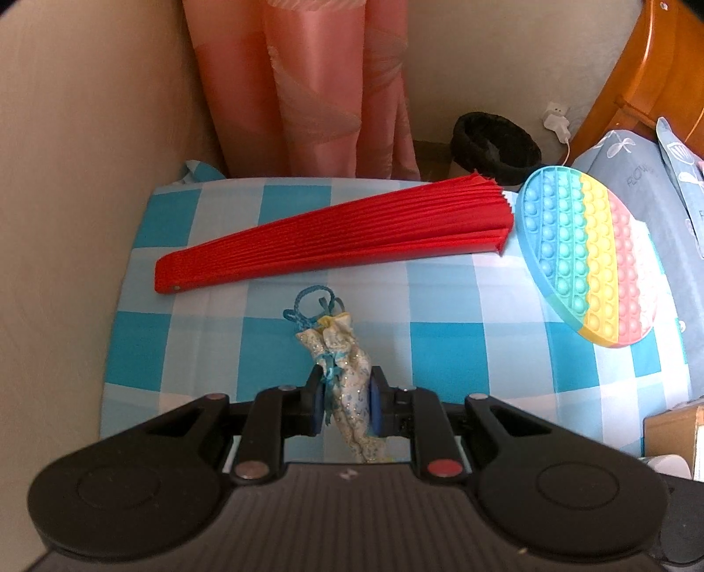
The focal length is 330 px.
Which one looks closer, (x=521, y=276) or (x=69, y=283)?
(x=69, y=283)

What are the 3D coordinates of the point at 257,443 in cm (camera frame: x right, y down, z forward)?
(-2.1, 3.4, 6.8)

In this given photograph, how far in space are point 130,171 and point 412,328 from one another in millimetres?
257

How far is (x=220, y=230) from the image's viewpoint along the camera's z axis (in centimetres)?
23.8

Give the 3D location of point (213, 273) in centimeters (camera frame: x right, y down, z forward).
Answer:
(-9.4, -1.6, 21.5)

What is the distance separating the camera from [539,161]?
0.74 metres

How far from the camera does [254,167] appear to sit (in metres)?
0.40

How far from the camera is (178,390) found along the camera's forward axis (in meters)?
0.19

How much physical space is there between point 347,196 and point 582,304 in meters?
0.21

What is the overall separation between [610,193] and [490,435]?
370mm

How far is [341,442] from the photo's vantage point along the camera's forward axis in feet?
0.61

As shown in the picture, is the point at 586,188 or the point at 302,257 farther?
the point at 586,188

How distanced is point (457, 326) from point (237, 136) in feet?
1.10

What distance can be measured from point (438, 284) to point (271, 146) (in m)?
0.28

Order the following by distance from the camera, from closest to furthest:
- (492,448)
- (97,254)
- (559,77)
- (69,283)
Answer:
(492,448) → (69,283) → (97,254) → (559,77)

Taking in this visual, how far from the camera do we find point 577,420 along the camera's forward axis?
19.3cm

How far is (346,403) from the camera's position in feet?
0.41

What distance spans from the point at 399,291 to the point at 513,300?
0.09 meters

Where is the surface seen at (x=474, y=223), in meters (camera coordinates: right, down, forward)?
(0.095, -0.055, 0.231)

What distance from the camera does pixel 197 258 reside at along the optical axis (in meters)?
0.22

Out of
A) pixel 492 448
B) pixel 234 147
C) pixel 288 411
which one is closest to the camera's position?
pixel 492 448

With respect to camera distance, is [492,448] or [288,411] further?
[288,411]

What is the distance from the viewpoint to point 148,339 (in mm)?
203
